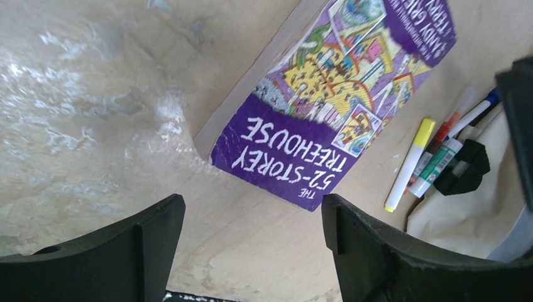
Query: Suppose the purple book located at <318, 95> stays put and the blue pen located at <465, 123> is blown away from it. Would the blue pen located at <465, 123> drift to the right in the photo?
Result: Yes
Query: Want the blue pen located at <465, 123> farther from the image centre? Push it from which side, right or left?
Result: Left
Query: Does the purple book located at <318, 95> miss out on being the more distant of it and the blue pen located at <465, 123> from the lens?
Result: Yes
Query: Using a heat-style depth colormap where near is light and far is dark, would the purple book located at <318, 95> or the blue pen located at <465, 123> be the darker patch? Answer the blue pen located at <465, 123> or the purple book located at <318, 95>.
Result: The blue pen
